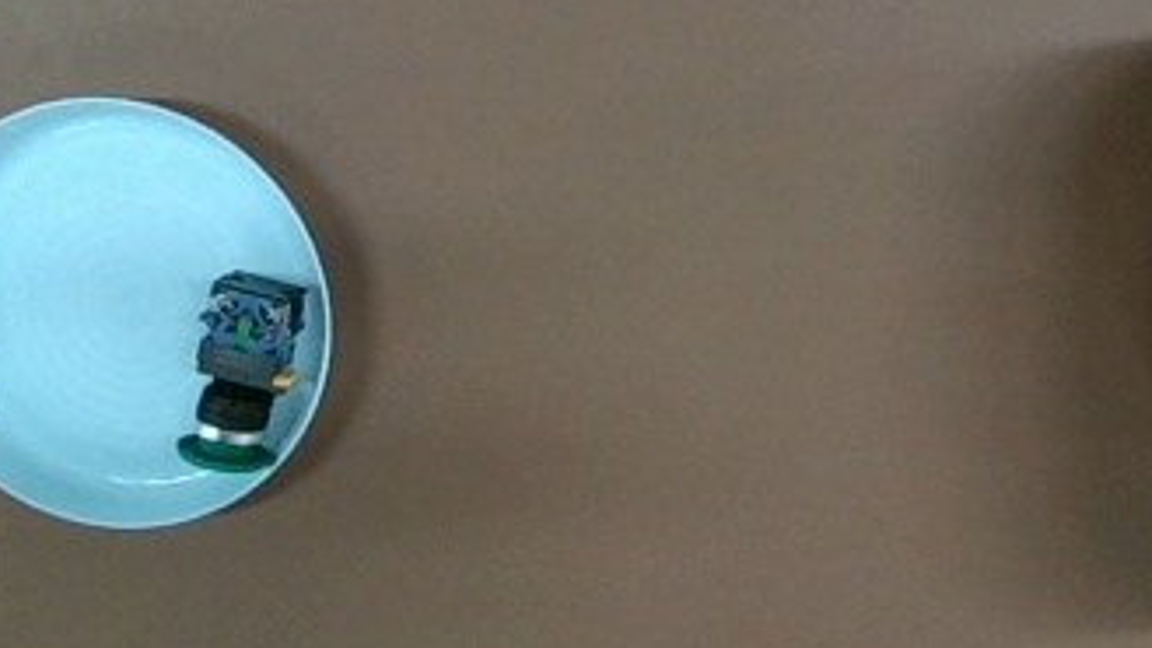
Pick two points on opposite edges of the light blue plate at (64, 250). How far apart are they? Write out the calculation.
Actual size ≈ 18.4 cm
Opposite edges: (112, 99), (112, 527)
Apparent size = 527 - 99 = 428 px
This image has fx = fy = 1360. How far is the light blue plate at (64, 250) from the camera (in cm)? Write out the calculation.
Depth = focal length · actual size / apparent size = 1360 · 18.4 / 428 = 58.5 cm
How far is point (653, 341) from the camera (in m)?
0.578
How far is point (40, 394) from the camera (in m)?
0.590
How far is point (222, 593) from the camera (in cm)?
60.6
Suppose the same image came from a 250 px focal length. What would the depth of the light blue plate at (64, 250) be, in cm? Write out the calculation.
Depth = focal length · actual size / apparent size = 250 · 18.4 / 428 = 10.7 cm
